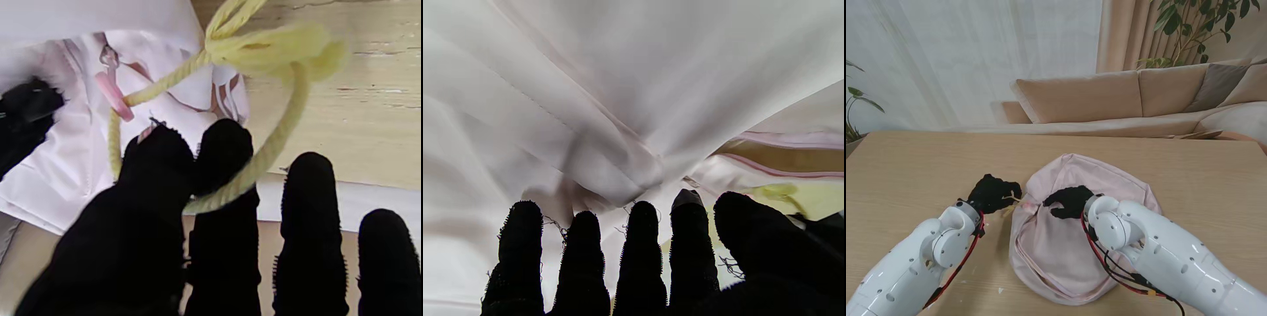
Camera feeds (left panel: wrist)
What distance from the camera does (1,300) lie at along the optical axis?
2.051 ft

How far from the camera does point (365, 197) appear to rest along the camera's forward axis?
41.3 cm

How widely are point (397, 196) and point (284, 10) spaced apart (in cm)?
31.9

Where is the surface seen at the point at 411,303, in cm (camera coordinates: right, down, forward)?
(6.3, 4.6, 10.5)

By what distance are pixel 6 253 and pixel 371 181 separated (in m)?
0.644

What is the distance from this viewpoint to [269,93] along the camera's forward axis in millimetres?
261

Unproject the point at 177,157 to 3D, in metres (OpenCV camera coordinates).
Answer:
(-0.008, 0.000, 0.090)

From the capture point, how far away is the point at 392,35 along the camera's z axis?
162 millimetres

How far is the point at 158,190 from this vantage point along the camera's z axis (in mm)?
77

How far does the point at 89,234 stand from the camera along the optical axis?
6.7cm

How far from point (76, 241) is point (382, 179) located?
1.235ft

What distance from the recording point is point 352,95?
0.733 feet

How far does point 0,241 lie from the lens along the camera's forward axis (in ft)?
2.266

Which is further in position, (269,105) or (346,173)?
(346,173)

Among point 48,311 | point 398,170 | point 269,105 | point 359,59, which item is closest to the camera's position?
point 48,311

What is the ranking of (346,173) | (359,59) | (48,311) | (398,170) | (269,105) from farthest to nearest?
(346,173)
(398,170)
(269,105)
(359,59)
(48,311)

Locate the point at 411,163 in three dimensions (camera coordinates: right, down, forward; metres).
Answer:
(0.184, 0.005, 0.312)

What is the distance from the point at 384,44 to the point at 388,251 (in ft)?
0.343

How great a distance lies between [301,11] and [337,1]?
0.017m

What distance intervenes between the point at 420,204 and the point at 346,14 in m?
0.312

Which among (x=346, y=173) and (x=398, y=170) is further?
(x=346, y=173)

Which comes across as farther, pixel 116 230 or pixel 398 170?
pixel 398 170

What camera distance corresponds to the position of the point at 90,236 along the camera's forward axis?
67mm
